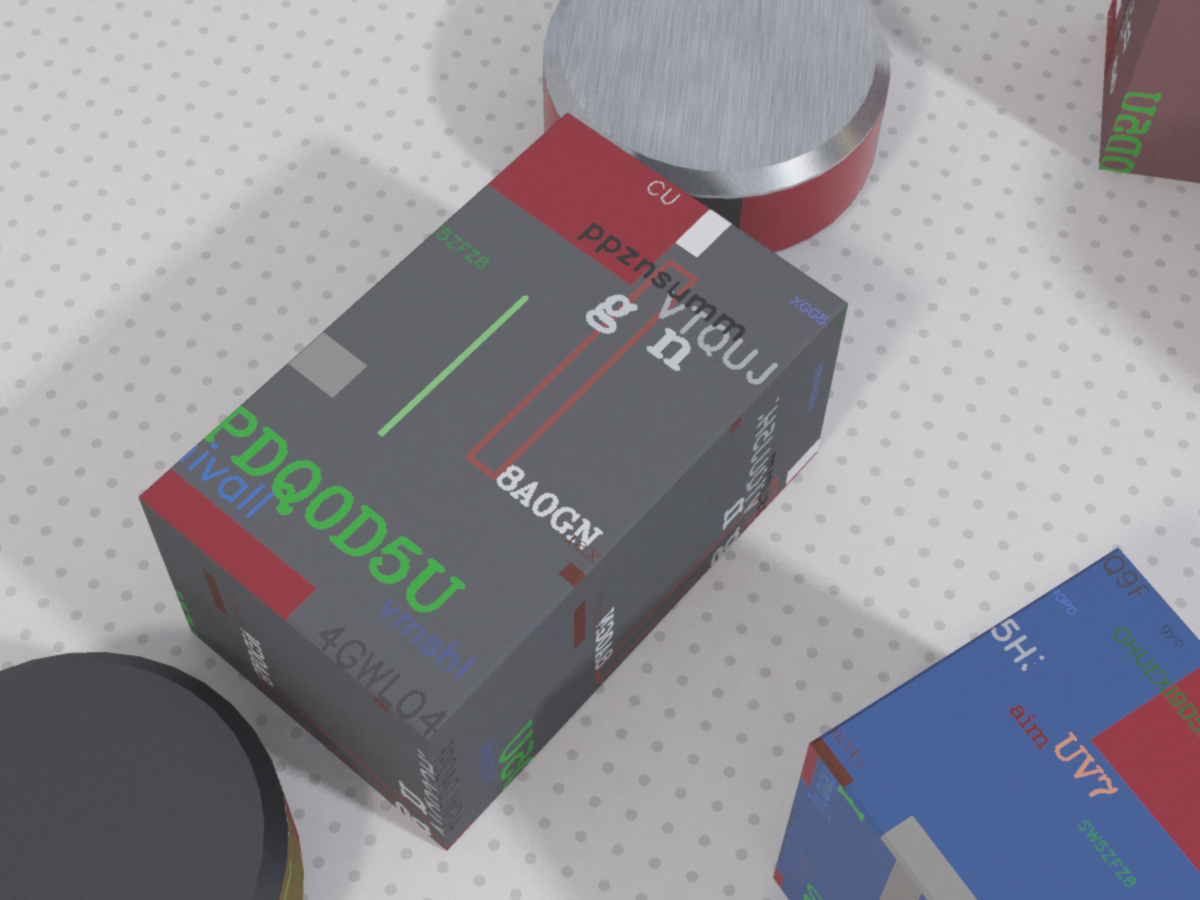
[request] Of the two, the can located at (731, 100) and pixel (364, 366), which is closest to the camera? Answer in JSON.
[reply] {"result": "pixel (364, 366)"}
[request] distance from camera to pixel (3, 603) (centimetres)? Answer in JSON.
[reply] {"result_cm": 44.6}
[request] What distance is the box located at (499, 471) from the camera at (centimetres)? Answer in JSON.
[reply] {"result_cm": 39.1}
[request] distance camera pixel (613, 444)
Give it in centimetres. Answer in JSON.
[reply] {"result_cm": 39.5}
